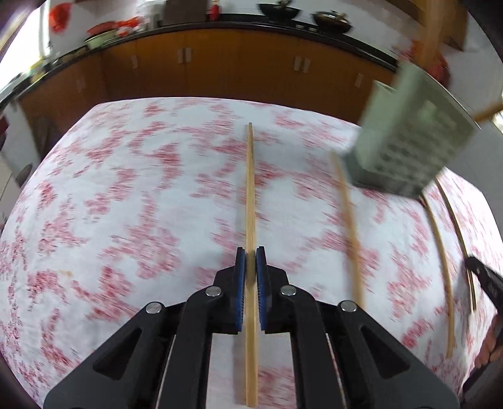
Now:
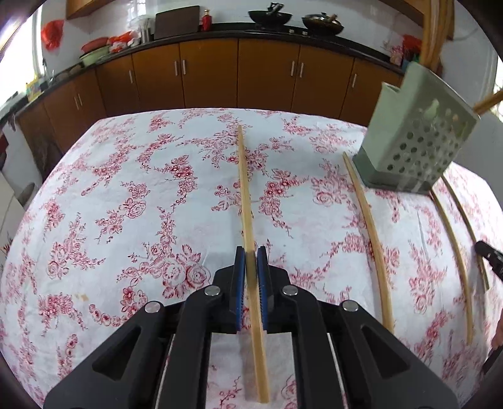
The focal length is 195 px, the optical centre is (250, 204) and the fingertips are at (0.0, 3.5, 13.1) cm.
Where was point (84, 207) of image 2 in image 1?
[75, 189]
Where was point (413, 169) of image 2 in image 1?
[403, 171]
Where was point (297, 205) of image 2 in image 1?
[277, 198]
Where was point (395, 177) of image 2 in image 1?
[384, 178]
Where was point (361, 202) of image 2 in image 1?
[344, 200]
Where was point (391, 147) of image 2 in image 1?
[381, 148]
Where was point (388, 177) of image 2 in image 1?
[377, 177]
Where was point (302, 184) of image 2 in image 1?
[285, 177]
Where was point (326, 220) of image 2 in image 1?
[304, 215]
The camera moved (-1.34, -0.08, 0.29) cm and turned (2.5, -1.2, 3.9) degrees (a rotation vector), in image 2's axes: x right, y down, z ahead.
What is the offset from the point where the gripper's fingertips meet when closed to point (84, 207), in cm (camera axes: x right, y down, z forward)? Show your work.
In image 1: (75, 189)
Lens distortion: too large to triangulate
Depth by eye: about 14.1 cm
Right of the camera: about -16.7 cm
Down from the camera: about 0.3 cm
Offset = (right, down, depth) - fingertips = (-16.7, 0.3, 14.1) - (0.0, 3.5, 13.1) = (-16.7, -3.2, 1.0) cm
If I closed now, would that point be between the fingertips? no
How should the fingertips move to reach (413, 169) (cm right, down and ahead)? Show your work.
In image 1: (403, 171)
Lens distortion: too large to triangulate
Depth by eye: about 15.7 cm
Right of the camera: about 18.1 cm
Down from the camera: about -3.9 cm
Offset = (right, down, depth) - fingertips = (18.1, -3.9, 15.7) - (0.0, 3.5, 13.1) = (18.1, -7.4, 2.6) cm
If I closed now, would that point be between the fingertips? no
